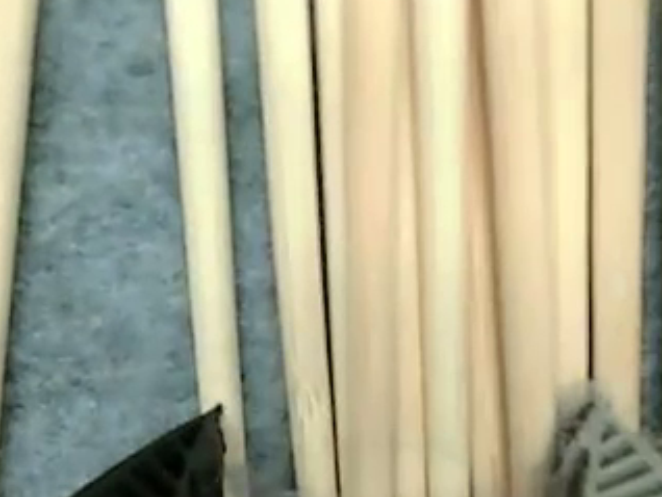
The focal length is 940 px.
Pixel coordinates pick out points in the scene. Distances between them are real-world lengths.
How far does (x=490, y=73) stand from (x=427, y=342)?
3.4 cm

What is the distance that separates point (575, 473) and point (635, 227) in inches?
1.21

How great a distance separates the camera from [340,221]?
0.359ft

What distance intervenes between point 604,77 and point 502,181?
0.050 feet

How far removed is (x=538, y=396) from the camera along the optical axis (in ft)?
0.393

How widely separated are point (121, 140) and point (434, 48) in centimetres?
3.5

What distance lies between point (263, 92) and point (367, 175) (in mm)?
15

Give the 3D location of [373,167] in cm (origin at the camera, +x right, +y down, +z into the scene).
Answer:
(0.5, -0.9, 10.6)

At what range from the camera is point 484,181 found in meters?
0.110

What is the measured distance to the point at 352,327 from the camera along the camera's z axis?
4.54 inches

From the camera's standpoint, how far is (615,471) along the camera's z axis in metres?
0.110

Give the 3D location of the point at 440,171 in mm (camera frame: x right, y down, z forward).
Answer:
(12, -9, 106)

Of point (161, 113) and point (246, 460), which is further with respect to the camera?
point (246, 460)

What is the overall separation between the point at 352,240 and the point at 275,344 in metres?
0.018

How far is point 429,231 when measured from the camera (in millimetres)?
110

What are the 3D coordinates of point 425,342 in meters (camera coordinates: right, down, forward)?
(0.012, 0.012, 0.117)

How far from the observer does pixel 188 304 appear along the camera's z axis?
114mm

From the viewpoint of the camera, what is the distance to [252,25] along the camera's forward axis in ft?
0.327

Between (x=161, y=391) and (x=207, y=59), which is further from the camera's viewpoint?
(x=161, y=391)

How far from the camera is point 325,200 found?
4.29 inches
